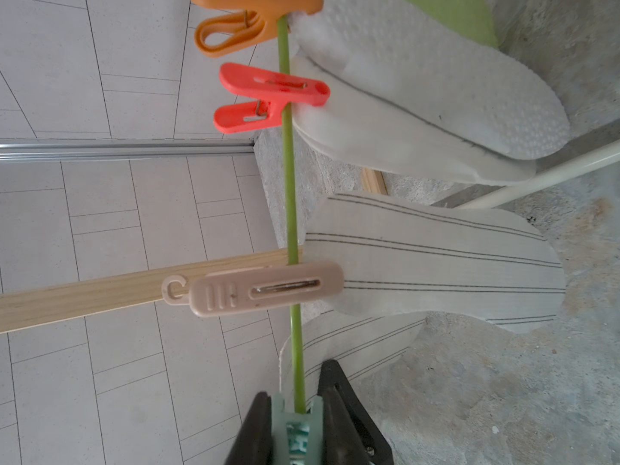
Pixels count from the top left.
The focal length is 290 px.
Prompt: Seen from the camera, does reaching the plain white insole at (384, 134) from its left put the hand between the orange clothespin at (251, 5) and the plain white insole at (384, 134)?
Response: yes

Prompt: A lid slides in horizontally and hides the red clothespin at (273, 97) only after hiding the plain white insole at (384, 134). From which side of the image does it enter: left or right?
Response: right

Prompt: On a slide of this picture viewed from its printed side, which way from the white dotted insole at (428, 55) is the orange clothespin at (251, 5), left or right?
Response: left

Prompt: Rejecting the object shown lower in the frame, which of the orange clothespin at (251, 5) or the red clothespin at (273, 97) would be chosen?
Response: the orange clothespin

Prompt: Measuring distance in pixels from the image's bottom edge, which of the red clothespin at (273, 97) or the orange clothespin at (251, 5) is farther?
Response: the orange clothespin

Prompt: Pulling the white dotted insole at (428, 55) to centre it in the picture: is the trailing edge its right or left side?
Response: right

